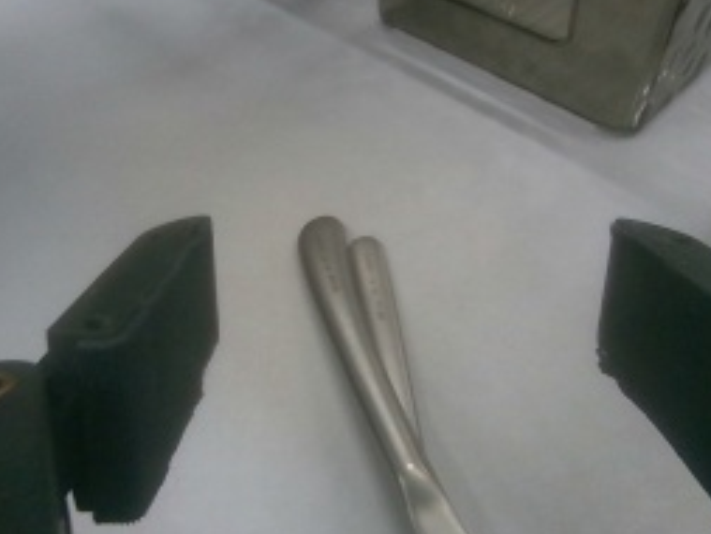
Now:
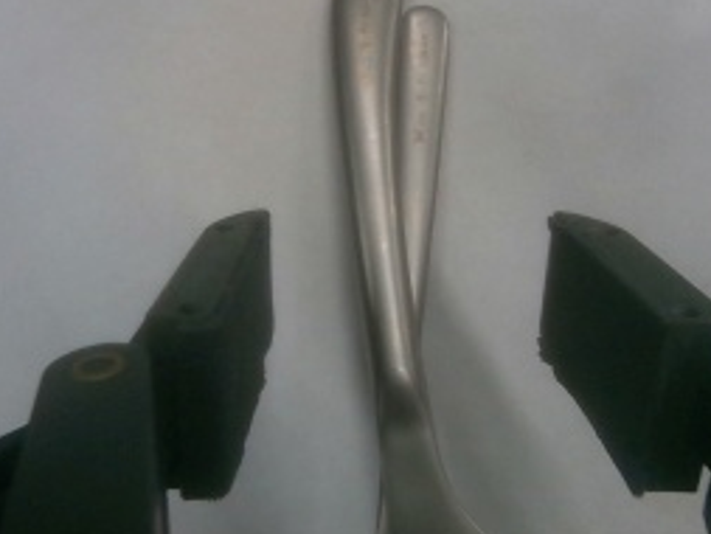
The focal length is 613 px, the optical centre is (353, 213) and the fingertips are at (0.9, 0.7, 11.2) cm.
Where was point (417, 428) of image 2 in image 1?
[436, 507]
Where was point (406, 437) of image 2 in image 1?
[428, 513]
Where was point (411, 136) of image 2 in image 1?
[375, 316]
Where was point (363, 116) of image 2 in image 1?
[337, 310]
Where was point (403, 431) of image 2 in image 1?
[425, 510]
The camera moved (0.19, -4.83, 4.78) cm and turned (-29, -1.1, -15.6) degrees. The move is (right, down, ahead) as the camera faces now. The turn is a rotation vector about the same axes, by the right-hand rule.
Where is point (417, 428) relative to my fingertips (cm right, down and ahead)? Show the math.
Same point in image 1: (436, 507)
Lens distortion: small
Without the rotation = (436, 507) rotated by (29, 1.1, 15.6) degrees = (405, 192)
Disparity in y = 192 − 428 = -236 px
Pixels from centre = 192 − 213 = -21 px
Depth = (focal length × move down − pixels from centre × move ahead) / disparity = (613 × (-4.83) − (-21) × 4.78) / (-236) = (-2960.79 − (-100.38)) / (-236) = -2860.41 / (-236) = 12.1 cm
Right of the camera = (x − centre x) × depth / focal length = (417 − 353) × 12.1 / 613 = 1.3 cm
Down from the camera = (y − centre y) × depth / focal length = (428 − 213) × 12.1 / 613 = 4.2 cm
Offset = (right, down, depth) − fingertips = (1.3, 4.2, 12.1) − (0.9, 0.7, 11.2) = (0.4, 3.5, 0.9) cm
Between the fingers? no
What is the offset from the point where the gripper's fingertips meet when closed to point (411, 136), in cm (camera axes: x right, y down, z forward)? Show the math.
Same point in image 1: (375, 316)
Lens distortion: small
Without the rotation = (375, 316) rotated by (29, 1.1, 15.6) degrees = (402, 5)
Disparity in y = 5 − 136 = -131 px
Pixels from centre = 5 − 213 = -208 px
Depth = (focal length × move down − pixels from centre × move ahead) / disparity = (613 × (-4.83) − (-208) × 4.78) / (-131) = (-2960.79 − (-994.24)) / (-131) = -1966.55 / (-131) = 15.0 cm
Right of the camera = (x − centre x) × depth / focal length = (411 − 353) × 15.0 / 613 = 1.4 cm
Down from the camera = (y − centre y) × depth / focal length = (136 − 213) × 15.0 / 613 = -1.9 cm
Offset = (right, down, depth) − fingertips = (1.4, -1.9, 15.0) − (0.9, 0.7, 11.2) = (0.5, -2.6, 3.8) cm
Between the fingers? no
